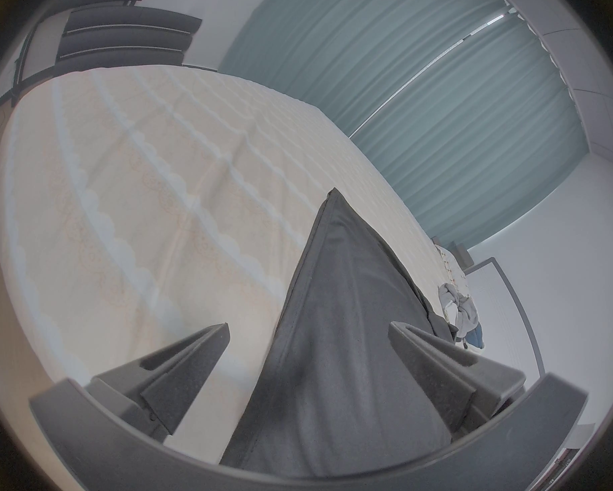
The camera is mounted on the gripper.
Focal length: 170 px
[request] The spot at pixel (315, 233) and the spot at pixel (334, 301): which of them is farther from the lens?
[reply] The spot at pixel (315, 233).
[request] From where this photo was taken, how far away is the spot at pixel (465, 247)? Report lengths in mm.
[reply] 1545 mm.
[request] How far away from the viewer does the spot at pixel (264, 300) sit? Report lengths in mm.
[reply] 144 mm.
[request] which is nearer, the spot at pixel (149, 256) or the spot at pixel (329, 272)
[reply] The spot at pixel (149, 256).
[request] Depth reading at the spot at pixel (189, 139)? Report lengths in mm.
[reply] 168 mm.
